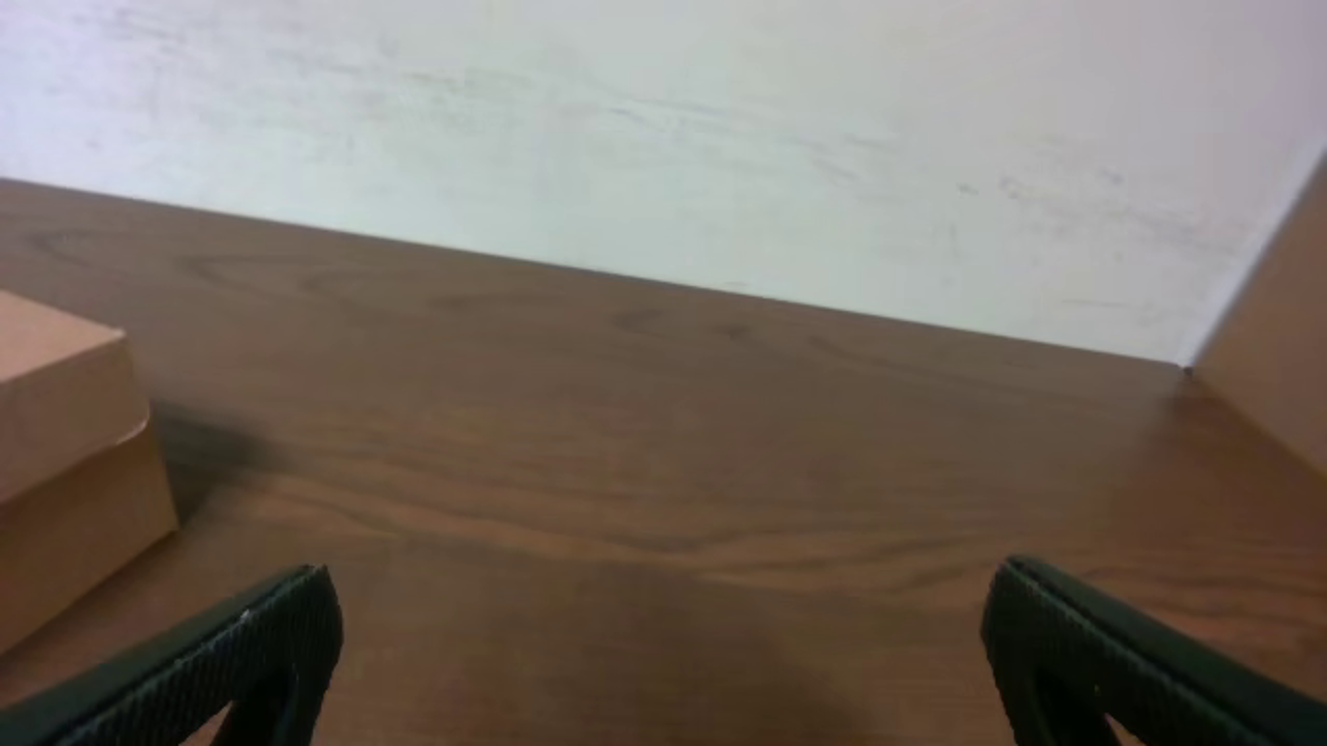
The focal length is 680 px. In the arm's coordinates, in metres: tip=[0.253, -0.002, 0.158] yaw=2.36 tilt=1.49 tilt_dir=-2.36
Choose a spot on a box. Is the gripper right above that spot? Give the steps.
Box: at (86, 494)
Spot straight below the gripper: below the picture
Gap right in the picture ≈ -0.200 m
Gap up in the picture ≈ 0.126 m
Picture right, in the arm's axes = (cos(yaw), sin(yaw)) = (cos(2.36), sin(2.36)) = (-0.710, 0.704)
Picture up, in the arm's axes = (-sin(yaw), cos(yaw)) = (-0.704, -0.710)
Move = gap right × picture right + gap up × picture up = -0.200 × (-0.710, 0.704) + 0.126 × (-0.704, -0.710) = (0.053, -0.230) m
Goal = tip + move = (0.253, -0.002) + (0.053, -0.230) = (0.306, -0.232) m
Length of the move = √(0.053² + (-0.230)²) = 0.236 m
Lined up (within 0.02 m)? 0.236 ≥ 0.02, so no
